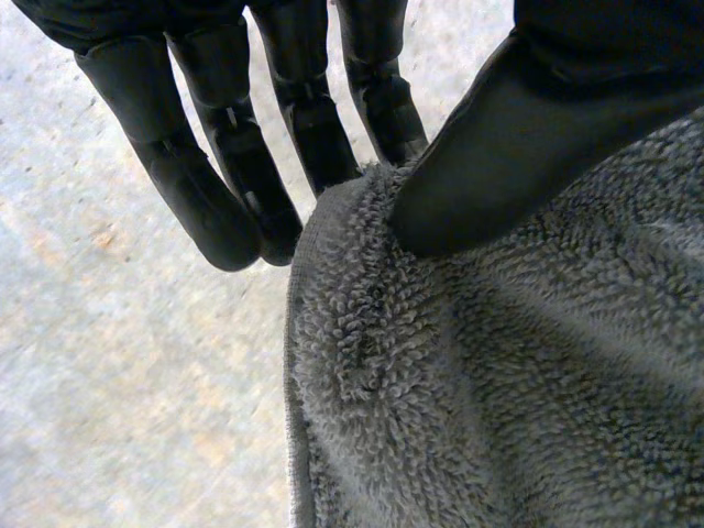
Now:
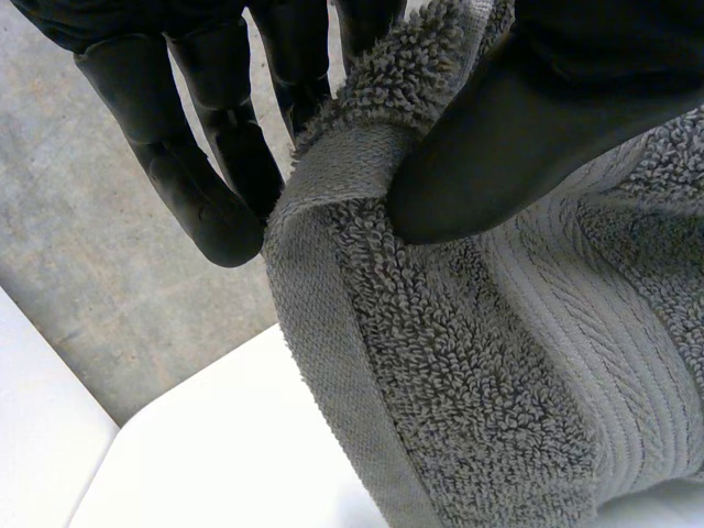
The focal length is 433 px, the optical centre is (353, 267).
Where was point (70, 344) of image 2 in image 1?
out of view
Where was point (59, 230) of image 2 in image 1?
[20, 484]
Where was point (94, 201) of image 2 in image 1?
[60, 438]
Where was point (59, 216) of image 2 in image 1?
[20, 465]
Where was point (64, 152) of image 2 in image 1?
[21, 387]
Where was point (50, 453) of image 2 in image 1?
out of view
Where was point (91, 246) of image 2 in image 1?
[61, 495]
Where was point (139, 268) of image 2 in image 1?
[121, 510]
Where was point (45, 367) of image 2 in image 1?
out of view
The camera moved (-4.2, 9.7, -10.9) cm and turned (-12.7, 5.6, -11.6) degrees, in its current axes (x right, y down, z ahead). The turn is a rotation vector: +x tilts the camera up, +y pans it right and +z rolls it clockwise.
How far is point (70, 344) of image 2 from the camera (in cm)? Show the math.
In image 1: out of view, so can't triangulate
Depth ≈ 57.3 cm
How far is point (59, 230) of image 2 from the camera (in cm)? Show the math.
In image 1: (20, 484)
Lens distortion: small
Corrected for the turn = (20, 484) rotated by (12.7, -5.6, 11.6) degrees = (-56, 314)
Parallax in x = -56 - 59 = -115 px
Pixels from centre = -56 - 353 = -409 px
Depth = (focal length · move right - pixels from centre · move ahead) / parallax = (433 · (-4.2) - (-409) · (-10.9)) / (-115) = (-1818.6 - 4458.1) / (-115) = -6276.7 / (-115) = 54.6 cm
